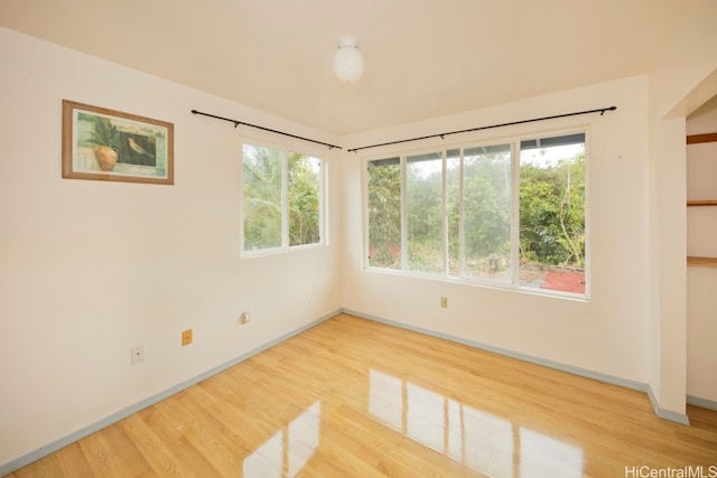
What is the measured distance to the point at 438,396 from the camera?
2.27m

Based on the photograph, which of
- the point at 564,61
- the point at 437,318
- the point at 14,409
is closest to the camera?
the point at 14,409

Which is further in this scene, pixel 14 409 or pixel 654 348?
pixel 654 348

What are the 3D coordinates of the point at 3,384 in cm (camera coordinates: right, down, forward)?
(-196, 80, 164)

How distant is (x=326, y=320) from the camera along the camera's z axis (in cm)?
386

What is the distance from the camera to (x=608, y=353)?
2412 mm

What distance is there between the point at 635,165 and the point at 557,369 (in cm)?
180

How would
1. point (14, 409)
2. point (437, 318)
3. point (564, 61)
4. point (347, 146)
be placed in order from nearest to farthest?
point (14, 409), point (564, 61), point (437, 318), point (347, 146)

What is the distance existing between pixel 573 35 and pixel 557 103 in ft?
3.07

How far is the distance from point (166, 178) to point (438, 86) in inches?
90.0

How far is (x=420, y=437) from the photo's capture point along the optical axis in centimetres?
187

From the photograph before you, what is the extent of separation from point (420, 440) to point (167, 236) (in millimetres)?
2306

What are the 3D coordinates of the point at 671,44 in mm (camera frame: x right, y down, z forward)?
(1854, -1154, 1753)

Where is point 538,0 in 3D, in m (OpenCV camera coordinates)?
(0.89, -1.18, 1.46)

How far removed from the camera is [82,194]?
1890mm

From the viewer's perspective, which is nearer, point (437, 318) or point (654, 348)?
point (654, 348)

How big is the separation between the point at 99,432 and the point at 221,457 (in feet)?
3.02

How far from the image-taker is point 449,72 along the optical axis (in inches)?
86.3

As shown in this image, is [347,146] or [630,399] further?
[347,146]

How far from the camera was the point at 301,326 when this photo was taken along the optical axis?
3.52 metres

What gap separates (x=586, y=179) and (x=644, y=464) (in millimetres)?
1978

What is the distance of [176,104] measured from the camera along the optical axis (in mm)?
2332

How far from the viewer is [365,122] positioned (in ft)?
11.2
